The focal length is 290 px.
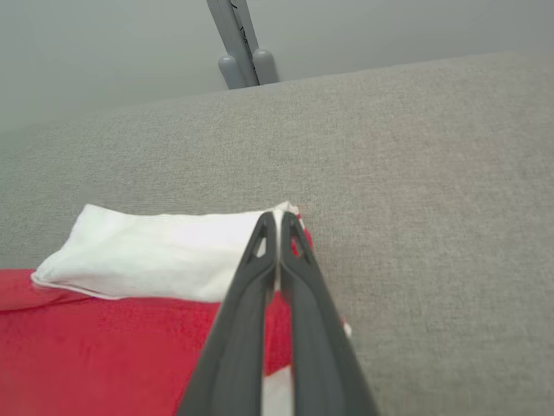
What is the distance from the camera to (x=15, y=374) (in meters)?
0.178

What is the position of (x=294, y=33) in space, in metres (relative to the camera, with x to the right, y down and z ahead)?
(0.030, -0.306, 0.487)

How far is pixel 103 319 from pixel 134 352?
33 mm

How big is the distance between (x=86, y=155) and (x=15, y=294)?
0.151 meters

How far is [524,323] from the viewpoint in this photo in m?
0.141

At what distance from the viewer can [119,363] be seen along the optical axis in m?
0.168

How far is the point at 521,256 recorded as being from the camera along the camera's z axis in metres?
0.156

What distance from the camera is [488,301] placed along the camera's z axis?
5.88 inches

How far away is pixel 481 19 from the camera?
0.431 metres

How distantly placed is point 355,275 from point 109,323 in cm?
15.9

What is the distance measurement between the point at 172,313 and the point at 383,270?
131 mm

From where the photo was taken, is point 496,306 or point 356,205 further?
point 356,205

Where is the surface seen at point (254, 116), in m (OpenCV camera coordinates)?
(-0.021, -0.087, 0.266)

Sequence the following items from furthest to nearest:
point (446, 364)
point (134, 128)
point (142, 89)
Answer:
1. point (142, 89)
2. point (134, 128)
3. point (446, 364)

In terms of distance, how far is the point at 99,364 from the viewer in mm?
170

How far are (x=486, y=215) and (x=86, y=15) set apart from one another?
2.162ft

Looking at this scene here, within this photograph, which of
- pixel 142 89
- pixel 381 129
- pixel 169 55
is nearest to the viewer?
pixel 381 129

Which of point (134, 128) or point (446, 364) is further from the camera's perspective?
point (134, 128)

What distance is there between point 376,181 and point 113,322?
0.199m

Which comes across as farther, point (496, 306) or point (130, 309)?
point (130, 309)

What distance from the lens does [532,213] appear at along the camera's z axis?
16.7cm

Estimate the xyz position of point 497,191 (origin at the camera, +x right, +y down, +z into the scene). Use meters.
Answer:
(0.142, -0.011, 0.177)

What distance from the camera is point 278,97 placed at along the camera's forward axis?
0.276 meters
